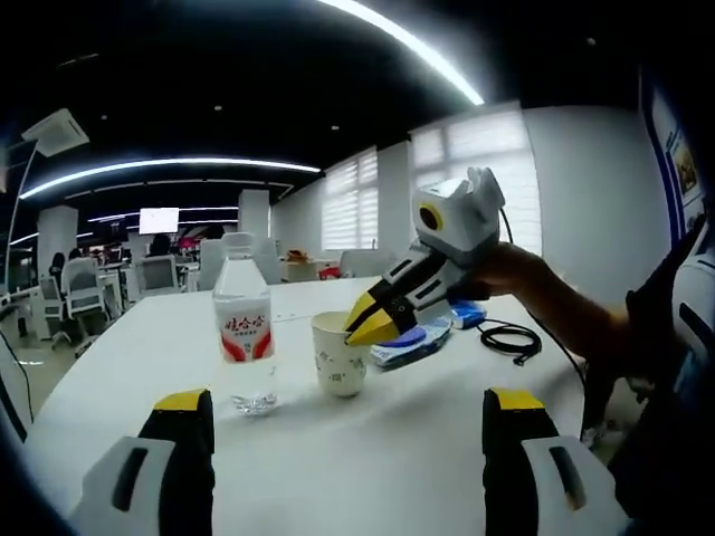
The distance between the camera and the spot at pixel (x=553, y=261) comes out to 160.6 centimetres.
A straight line from the spot at pixel (x=314, y=252) to the spot at pixel (x=387, y=287) would be 490.3 centimetres long.
The estimated depth of the spot at pixel (x=314, y=252) from the camera is 500.9 centimetres.
In terms of distance to the camera, between the spot at pixel (x=406, y=377) and the spot at pixel (x=336, y=448) the larger belongs to the spot at pixel (x=406, y=377).
The range from the camera to the spot at pixel (x=543, y=198) is 159.9 centimetres.
Looking at the spot at pixel (x=278, y=305) and the spot at pixel (x=387, y=287), what sits nearer the lens is the spot at pixel (x=387, y=287).
